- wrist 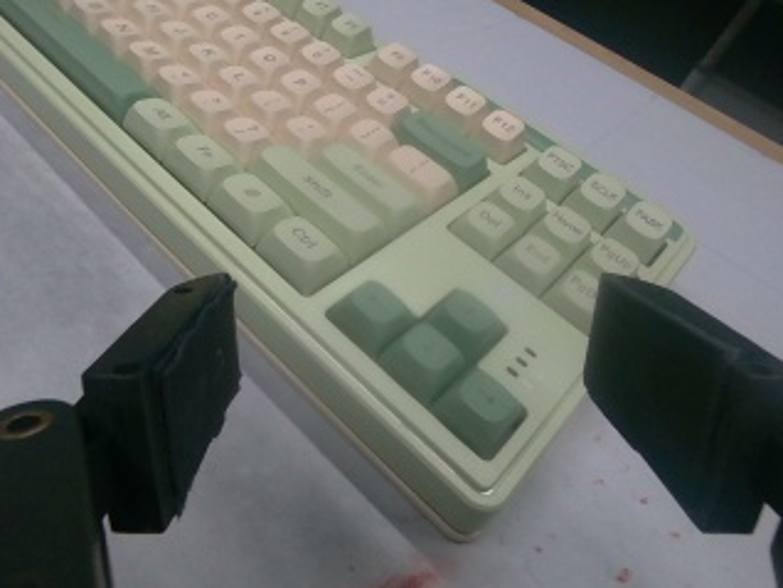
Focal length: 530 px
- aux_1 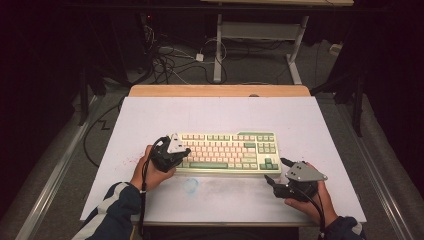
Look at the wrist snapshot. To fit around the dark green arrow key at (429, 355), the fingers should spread 16 mm.
